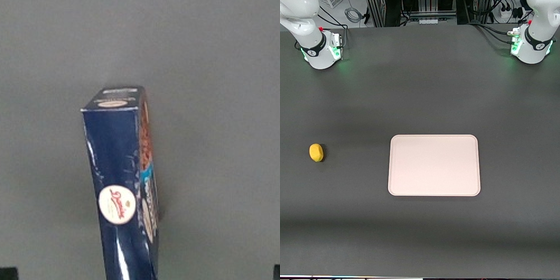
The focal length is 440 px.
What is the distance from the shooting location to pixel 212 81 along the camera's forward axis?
1.359 ft

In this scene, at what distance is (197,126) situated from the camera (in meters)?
0.435

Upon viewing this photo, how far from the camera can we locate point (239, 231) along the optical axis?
1.579 ft

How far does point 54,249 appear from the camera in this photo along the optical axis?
51.2cm

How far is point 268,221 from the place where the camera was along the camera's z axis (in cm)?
47.4

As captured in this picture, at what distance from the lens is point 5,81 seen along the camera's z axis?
1.456 ft

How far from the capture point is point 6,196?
496mm

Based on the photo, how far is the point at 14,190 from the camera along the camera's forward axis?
0.493 meters
